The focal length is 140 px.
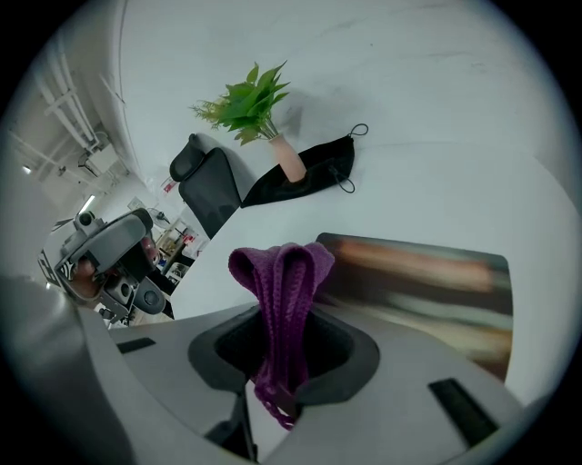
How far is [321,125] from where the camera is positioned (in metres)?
0.333

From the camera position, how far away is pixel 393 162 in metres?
0.230

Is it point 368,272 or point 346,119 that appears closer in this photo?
point 368,272

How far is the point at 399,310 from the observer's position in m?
0.091

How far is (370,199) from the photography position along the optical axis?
0.199 meters

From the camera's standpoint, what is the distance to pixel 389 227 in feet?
0.501

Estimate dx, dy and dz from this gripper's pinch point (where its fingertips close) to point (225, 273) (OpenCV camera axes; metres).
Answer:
(-0.120, 0.029, 0.149)

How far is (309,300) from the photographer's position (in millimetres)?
89

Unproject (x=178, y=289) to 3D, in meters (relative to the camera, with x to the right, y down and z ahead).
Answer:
(-0.322, 0.165, 0.320)

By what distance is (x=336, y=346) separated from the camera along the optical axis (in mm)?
63

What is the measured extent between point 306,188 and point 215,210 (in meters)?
0.701

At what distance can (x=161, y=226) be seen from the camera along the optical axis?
276.5 centimetres

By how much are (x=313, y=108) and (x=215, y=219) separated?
0.796 meters

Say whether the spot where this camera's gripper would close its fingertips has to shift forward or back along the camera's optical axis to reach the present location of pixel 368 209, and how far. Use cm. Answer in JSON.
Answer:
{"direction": "forward", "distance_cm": 8.2}

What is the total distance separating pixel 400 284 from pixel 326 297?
0.243 feet

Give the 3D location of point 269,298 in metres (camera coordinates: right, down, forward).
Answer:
(-0.013, 0.043, 0.085)

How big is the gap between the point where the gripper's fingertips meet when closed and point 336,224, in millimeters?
139

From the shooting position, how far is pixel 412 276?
0.101 metres

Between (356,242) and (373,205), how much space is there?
7.4cm

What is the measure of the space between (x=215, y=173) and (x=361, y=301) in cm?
79.5

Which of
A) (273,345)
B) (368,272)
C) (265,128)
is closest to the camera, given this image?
(273,345)

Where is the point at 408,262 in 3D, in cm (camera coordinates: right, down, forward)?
(12.0, 2.9, 11.1)

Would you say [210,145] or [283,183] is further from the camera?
[210,145]

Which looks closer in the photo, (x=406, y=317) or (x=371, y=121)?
(x=406, y=317)

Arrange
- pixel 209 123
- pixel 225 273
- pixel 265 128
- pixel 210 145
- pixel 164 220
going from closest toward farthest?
pixel 225 273
pixel 265 128
pixel 209 123
pixel 210 145
pixel 164 220

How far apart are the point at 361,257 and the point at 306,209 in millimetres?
152

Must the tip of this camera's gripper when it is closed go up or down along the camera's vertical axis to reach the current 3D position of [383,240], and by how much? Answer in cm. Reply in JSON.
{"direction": "up", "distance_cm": 4.4}
